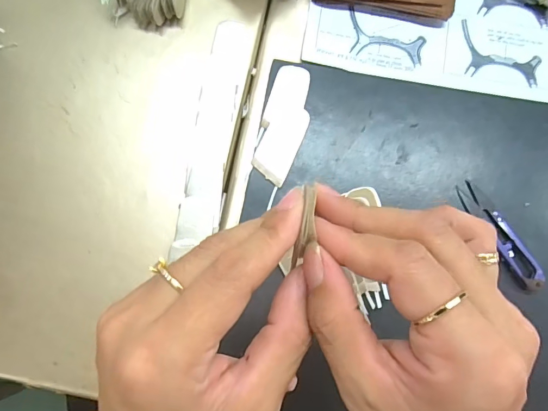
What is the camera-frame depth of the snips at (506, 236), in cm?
33.8
